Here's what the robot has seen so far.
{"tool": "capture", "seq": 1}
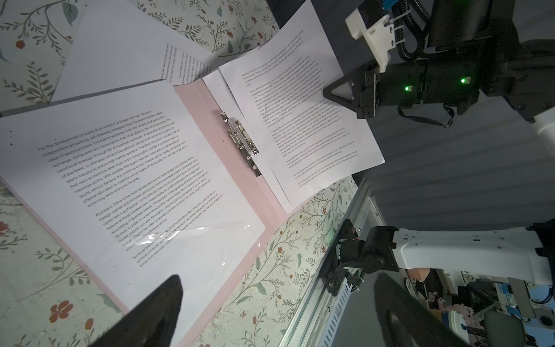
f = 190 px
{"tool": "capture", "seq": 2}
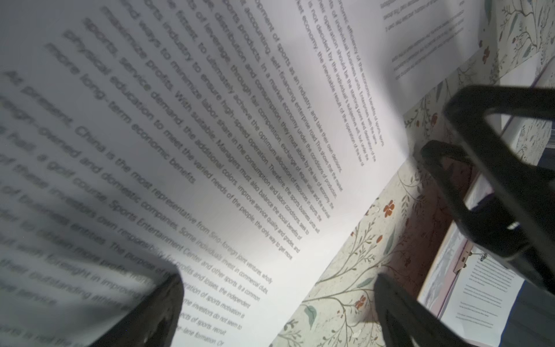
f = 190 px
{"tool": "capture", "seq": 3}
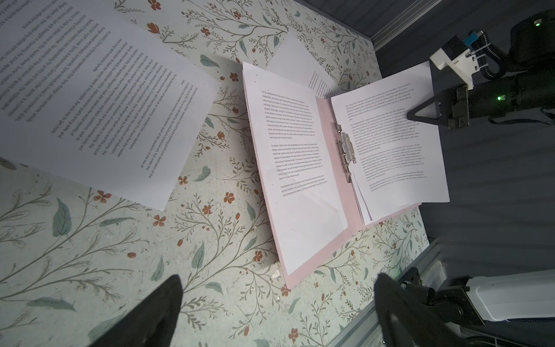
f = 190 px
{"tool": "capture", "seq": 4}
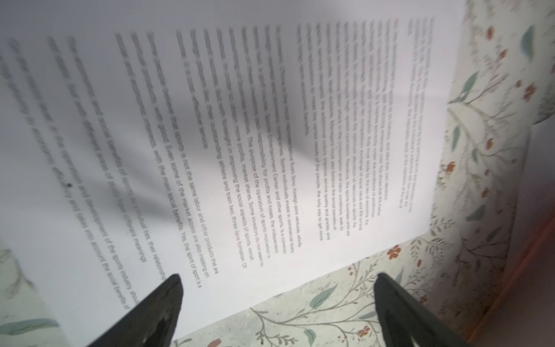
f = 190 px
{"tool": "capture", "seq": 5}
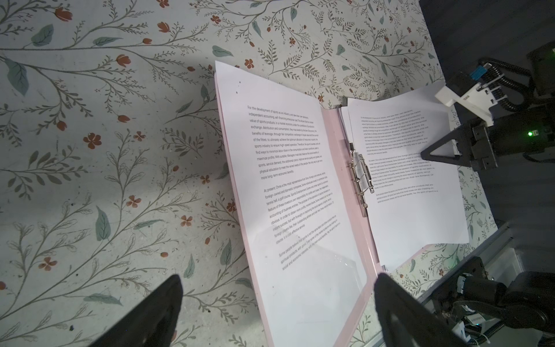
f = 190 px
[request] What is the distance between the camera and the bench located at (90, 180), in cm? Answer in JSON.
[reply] {"result_cm": 21.7}
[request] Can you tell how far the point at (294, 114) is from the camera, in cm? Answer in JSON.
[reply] {"result_cm": 26.7}
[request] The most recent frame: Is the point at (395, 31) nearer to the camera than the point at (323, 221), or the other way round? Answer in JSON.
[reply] {"result": "point at (323, 221)"}
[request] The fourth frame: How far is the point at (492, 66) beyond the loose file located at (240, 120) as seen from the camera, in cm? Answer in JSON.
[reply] {"result_cm": 5.2}
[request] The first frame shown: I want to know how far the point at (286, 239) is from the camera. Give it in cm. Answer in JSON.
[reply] {"result_cm": 41.4}
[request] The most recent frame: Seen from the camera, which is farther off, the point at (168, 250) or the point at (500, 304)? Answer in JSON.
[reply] {"result": "point at (500, 304)"}
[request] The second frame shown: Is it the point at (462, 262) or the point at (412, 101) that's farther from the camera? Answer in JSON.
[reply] {"result": "point at (462, 262)"}
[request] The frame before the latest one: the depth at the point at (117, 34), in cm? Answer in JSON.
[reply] {"result_cm": 8.8}
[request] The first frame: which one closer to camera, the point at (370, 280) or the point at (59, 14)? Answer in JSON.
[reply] {"result": "point at (59, 14)"}
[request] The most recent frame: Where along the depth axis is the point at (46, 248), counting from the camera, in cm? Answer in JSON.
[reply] {"result_cm": 19.5}
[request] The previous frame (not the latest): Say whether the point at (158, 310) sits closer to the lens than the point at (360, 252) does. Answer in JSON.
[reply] {"result": true}
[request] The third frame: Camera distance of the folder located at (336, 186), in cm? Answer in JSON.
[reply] {"result_cm": 43.6}
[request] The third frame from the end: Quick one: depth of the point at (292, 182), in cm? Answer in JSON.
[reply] {"result_cm": 35.0}
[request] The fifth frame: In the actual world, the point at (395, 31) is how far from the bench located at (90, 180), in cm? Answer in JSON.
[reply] {"result_cm": 69.7}
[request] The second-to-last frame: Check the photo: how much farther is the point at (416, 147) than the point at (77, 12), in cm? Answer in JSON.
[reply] {"result_cm": 8.3}
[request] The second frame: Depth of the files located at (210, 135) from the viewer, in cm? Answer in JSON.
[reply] {"result_cm": 8.7}
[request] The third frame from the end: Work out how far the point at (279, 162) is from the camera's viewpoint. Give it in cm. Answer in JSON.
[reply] {"result_cm": 33.6}
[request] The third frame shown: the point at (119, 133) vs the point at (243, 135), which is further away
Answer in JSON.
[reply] {"result": "point at (243, 135)"}
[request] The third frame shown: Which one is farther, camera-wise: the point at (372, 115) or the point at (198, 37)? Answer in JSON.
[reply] {"result": "point at (372, 115)"}
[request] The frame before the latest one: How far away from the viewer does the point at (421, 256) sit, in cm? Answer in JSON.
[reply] {"result_cm": 21.2}
